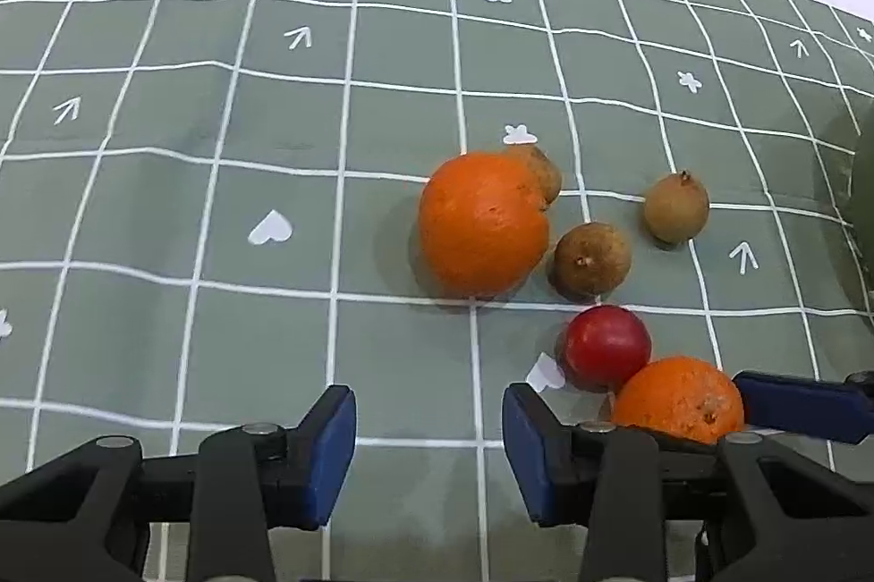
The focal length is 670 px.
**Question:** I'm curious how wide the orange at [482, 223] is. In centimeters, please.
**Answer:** 4.1 cm

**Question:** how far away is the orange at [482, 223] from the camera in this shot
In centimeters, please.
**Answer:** 20.4 cm

